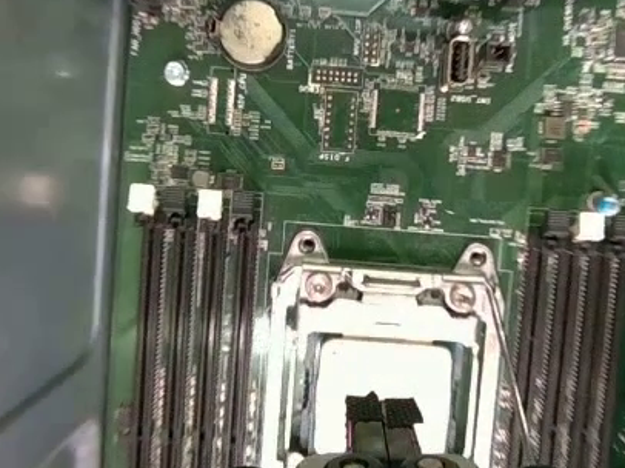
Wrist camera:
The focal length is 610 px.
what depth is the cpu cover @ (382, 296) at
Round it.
19 cm
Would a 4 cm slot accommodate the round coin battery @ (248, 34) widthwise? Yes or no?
yes
